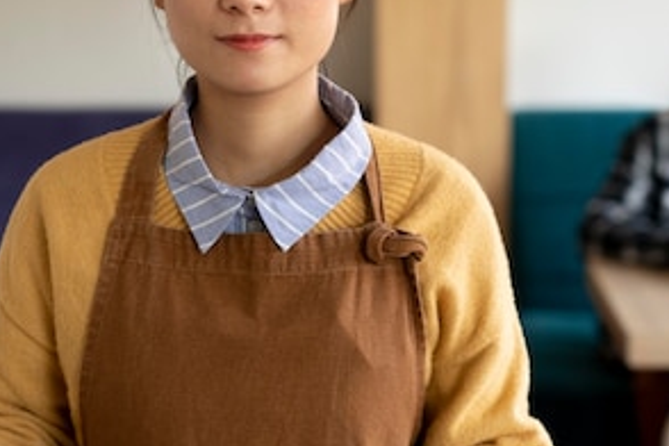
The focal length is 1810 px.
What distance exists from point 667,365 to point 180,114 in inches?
79.3

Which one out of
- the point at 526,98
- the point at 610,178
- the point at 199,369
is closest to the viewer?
the point at 199,369

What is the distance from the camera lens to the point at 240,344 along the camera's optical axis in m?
1.41

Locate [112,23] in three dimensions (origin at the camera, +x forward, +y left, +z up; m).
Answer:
(4.83, 0.59, 0.53)

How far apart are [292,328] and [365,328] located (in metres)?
0.06

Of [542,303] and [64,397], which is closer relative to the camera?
[64,397]

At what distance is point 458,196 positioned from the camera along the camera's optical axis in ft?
4.76

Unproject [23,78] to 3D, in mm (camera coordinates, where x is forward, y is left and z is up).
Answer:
(4870, 837, 390)

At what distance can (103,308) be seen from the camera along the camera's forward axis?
142 cm

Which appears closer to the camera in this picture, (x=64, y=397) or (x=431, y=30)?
(x=64, y=397)

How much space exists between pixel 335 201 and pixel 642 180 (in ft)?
8.82

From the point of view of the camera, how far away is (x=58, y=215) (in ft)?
4.71

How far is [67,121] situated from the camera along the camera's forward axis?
478 cm

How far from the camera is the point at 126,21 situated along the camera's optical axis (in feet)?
15.8

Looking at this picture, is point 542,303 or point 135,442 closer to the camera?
point 135,442

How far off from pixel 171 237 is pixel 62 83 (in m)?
3.50

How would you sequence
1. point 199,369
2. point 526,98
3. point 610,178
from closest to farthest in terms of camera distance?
point 199,369
point 610,178
point 526,98

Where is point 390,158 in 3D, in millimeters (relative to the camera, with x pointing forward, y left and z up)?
(1478, -46, 53)

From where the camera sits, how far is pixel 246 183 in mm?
1472

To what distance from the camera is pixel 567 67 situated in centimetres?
481

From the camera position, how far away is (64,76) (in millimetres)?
4859

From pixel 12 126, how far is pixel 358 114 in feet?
11.1

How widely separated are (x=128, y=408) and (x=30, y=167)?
11.2 ft
